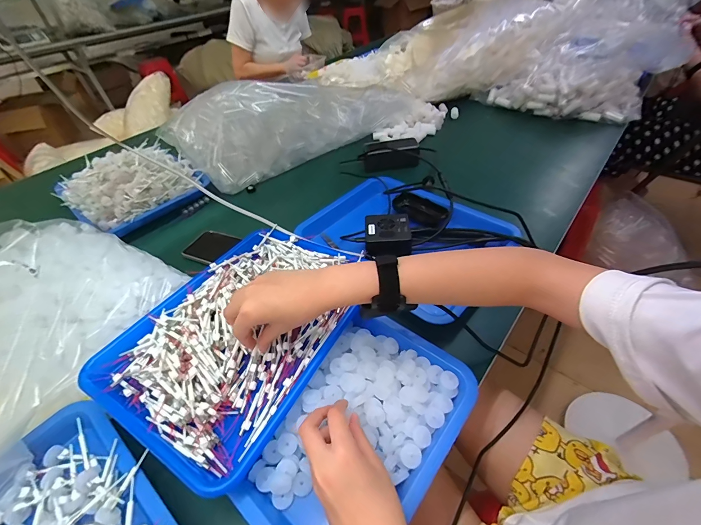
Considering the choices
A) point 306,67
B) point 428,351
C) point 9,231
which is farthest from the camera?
point 306,67

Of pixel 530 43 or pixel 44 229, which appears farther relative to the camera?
pixel 530 43

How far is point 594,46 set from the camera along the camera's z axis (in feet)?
3.657

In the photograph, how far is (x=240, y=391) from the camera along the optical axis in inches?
14.49

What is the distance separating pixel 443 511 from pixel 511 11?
1322mm

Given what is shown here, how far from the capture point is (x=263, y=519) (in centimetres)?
30.1

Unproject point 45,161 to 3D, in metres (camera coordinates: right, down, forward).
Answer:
(-1.777, -0.592, 1.885)

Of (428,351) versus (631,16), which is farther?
(631,16)

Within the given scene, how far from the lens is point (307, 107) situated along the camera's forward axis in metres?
0.810

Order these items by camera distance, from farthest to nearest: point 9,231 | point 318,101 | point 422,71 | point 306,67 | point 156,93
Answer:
point 156,93, point 306,67, point 422,71, point 318,101, point 9,231

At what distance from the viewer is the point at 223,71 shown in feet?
7.774

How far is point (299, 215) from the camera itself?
815 millimetres

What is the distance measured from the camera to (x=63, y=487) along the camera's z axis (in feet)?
1.132

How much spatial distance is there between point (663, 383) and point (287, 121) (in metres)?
0.788

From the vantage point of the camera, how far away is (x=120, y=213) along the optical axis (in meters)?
0.664

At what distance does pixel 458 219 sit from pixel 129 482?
0.616m

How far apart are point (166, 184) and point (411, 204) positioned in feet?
1.769

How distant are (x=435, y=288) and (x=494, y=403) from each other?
1.070 ft

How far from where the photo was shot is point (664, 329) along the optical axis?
0.239 m

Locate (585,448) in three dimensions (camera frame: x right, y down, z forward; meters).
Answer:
(0.347, 0.274, 0.477)

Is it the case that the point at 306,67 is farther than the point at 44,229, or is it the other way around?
the point at 306,67

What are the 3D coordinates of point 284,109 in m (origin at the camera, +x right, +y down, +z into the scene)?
(-0.160, -0.371, 0.782)

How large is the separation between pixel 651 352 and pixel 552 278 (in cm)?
9.5
